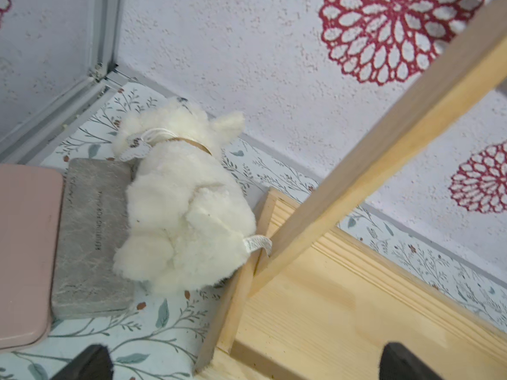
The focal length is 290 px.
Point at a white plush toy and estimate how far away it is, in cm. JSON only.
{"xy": [185, 248], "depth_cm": 26.9}
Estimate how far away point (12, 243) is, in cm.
25.1
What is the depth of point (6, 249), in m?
0.25
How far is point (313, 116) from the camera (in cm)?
52.9
